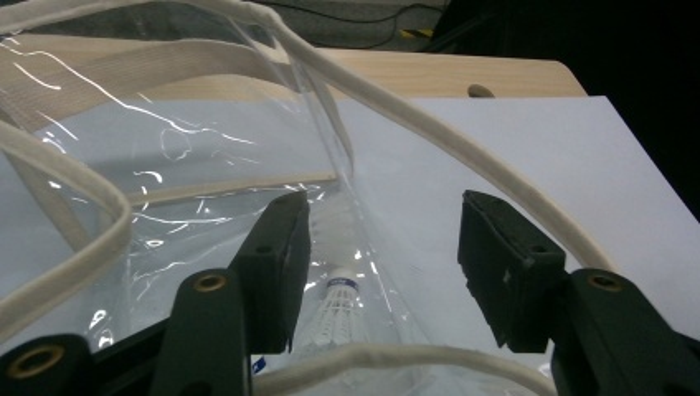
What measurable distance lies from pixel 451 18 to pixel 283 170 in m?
1.496

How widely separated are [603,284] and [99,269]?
138mm

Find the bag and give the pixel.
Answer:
[207, 157]

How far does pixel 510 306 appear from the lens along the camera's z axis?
73mm

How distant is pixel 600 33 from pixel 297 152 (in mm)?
1198

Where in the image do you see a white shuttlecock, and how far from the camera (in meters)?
[334,302], 0.259 meters

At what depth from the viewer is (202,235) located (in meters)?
0.282

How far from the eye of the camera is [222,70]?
0.791 feet

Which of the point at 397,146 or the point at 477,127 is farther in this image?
the point at 477,127

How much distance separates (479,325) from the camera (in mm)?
323

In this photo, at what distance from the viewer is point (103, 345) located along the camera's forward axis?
23.2 centimetres

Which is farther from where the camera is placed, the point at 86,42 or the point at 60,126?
the point at 86,42

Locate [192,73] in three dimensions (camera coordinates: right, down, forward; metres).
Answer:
(-0.107, -0.085, 0.243)

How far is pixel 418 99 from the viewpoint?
441mm

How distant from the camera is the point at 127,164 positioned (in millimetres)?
291

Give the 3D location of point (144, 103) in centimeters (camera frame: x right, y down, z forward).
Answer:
(-18.5, -8.5, 32.1)

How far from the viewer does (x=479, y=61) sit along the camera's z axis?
56.6cm

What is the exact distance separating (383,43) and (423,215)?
1.367 m

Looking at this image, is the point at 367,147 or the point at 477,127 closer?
the point at 367,147
